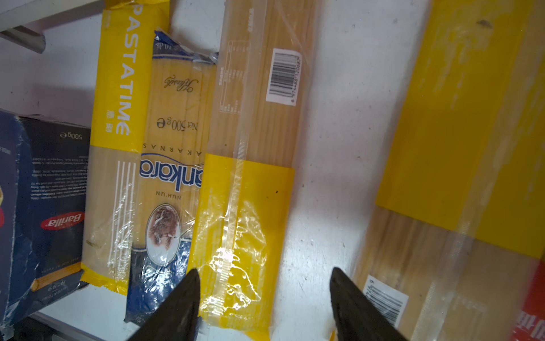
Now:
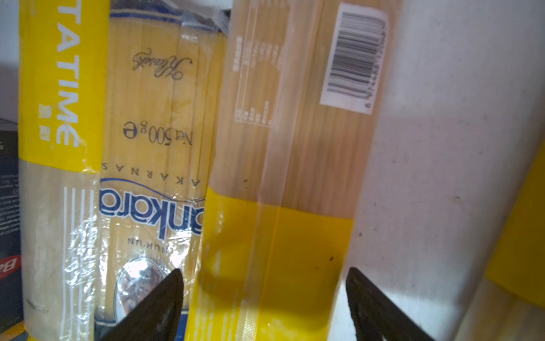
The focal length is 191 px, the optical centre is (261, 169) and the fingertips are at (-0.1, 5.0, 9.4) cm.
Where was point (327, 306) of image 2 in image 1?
[276, 225]
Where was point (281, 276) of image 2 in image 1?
[247, 204]
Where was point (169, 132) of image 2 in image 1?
[184, 123]
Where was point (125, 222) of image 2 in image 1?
[155, 181]
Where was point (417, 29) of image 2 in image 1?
[328, 58]
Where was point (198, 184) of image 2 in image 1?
[200, 154]
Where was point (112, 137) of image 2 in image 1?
[150, 128]
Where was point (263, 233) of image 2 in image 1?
[236, 177]
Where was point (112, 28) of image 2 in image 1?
[153, 64]
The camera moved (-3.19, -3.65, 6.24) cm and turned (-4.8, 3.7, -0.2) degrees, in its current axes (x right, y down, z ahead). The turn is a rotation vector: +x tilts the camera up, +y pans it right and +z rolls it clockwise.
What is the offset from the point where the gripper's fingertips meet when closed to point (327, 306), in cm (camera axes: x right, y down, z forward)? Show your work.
Match in image 1: (276, 225)
Lens distortion: small
Without the rotation = (276, 225) rotated by (4.8, -3.7, 0.2) degrees = (263, 208)
Shift in y = 208 − 306 = -98 px
Pixels from centre = 208 − 169 = 39 px
Depth = (focal length × move down − pixels from centre × move ahead) ÷ shift = (191 × (-3.65) − 39 × 6.24) ÷ (-98) = (-697.15 − 243.36) ÷ (-98) = -940.51 ÷ (-98) = 9.6 cm
Right of the camera ≈ 3.3 cm
Down from the camera ≈ 6.4 cm
Offset = (right, down, depth) − fingertips = (3.3, 6.4, 9.6) − (-0.1, 5.0, 9.4) = (3.4, 1.4, 0.2) cm
If I closed now, would that point be between the fingertips? maybe
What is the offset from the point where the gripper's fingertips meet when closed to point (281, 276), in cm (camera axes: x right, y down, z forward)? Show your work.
Match in image 1: (247, 204)
Lens distortion: small
Without the rotation = (247, 204) rotated by (4.8, -3.7, 0.2) degrees = (235, 188)
Shift in y = 188 − 276 = -88 px
Pixels from centre = 188 − 169 = 19 px
Depth = (focal length × move down − pixels from centre × move ahead) ÷ shift = (191 × (-3.65) − 19 × 6.24) ÷ (-88) = (-697.15 − 118.56) ÷ (-88) = -815.71 ÷ (-88) = 9.3 cm
Right of the camera ≈ 0.9 cm
Down from the camera ≈ 4.9 cm
Offset = (right, down, depth) − fingertips = (0.9, 4.9, 9.3) − (-0.1, 5.0, 9.4) = (1.0, -0.1, -0.1) cm
If I closed now, would that point be between the fingertips? yes
